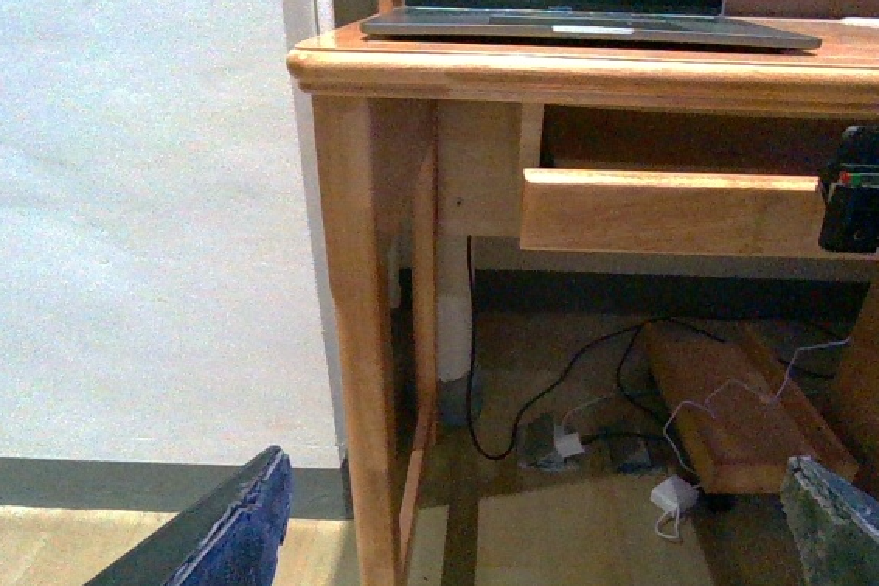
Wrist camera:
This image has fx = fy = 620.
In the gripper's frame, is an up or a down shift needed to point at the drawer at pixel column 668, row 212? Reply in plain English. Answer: To aim directly at the drawer at pixel column 668, row 212, the end effector must shift, in its own frame, down.
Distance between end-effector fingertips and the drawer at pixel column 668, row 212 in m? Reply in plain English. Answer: 0.289 m, roughly.
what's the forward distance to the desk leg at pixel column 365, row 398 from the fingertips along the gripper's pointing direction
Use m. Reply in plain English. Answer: 0.339 m along the approach axis.
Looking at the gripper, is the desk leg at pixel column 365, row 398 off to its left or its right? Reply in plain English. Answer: Confirmed: left.
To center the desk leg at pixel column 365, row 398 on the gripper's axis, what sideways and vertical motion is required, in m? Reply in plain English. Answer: The gripper should go 0.102 m left and 0.221 m down.
